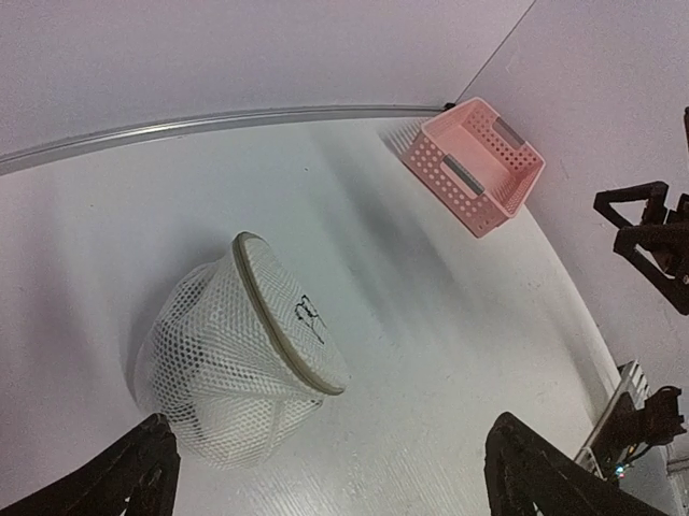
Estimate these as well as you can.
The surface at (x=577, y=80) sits 0.574 metres from the camera.
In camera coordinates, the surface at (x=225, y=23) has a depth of 0.401 metres.
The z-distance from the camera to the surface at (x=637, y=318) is 0.577 metres.
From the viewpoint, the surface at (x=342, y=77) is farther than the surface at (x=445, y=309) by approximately 0.107 metres.
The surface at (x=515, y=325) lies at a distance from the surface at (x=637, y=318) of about 0.349 metres.
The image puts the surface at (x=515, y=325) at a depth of 0.528 metres.
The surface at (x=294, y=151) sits 0.531 metres from the camera.
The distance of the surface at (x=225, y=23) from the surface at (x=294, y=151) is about 0.214 metres.
